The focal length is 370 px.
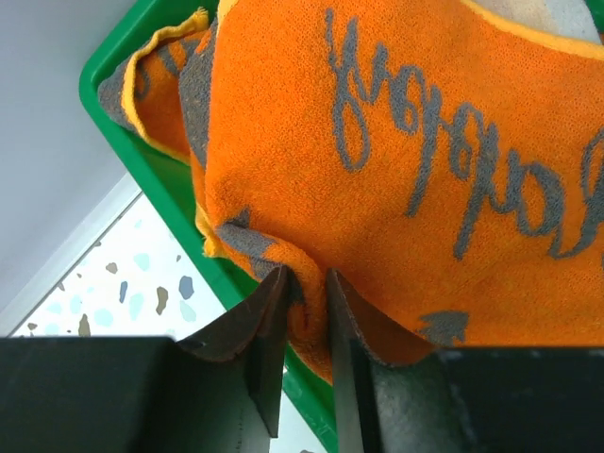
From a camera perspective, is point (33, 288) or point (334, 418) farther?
point (33, 288)

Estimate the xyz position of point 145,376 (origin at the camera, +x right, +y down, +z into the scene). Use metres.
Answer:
(-0.016, 0.014, 0.035)

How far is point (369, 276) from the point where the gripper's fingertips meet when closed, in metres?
0.03

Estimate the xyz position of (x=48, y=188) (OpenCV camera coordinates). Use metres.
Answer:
(-0.181, -0.030, 0.255)

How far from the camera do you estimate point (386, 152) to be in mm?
139

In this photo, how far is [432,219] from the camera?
14.8 cm

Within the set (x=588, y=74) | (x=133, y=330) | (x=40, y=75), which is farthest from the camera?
(x=133, y=330)

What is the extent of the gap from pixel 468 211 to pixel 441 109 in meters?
0.04

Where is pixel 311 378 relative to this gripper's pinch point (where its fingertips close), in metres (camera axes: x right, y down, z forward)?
(0.002, 0.046, 0.012)

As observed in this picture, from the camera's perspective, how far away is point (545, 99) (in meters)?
0.14

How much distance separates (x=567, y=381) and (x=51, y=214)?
0.33 m

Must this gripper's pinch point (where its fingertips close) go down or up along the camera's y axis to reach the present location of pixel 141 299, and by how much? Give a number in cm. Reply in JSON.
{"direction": "down", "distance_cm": 2.9}

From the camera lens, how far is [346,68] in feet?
0.44

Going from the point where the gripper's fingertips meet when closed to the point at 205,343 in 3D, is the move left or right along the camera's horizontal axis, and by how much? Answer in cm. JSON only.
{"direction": "left", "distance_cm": 1.9}

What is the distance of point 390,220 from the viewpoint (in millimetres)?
148

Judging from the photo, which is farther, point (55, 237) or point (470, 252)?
point (55, 237)

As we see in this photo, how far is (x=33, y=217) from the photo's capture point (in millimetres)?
266

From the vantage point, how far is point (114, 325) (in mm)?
265

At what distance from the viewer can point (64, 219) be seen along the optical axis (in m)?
0.28

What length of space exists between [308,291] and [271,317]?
0.03 m

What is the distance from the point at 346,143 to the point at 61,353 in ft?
0.39

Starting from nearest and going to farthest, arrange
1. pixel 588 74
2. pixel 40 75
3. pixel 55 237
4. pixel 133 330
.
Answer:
pixel 588 74 < pixel 40 75 < pixel 133 330 < pixel 55 237

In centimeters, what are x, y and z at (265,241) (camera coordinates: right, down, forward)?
(-1.7, 0.3, 14.2)

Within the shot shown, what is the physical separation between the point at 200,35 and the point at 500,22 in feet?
0.48

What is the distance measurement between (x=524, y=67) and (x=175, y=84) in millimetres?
164

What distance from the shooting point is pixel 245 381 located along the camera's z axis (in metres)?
0.07

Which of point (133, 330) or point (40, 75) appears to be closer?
point (40, 75)
